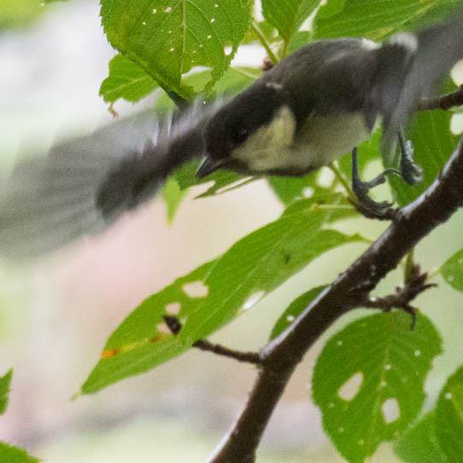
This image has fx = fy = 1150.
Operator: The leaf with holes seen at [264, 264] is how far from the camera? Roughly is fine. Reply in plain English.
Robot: Relative to the camera, the leaf with holes seen at [264, 264] sits at a depth of 12 inches.
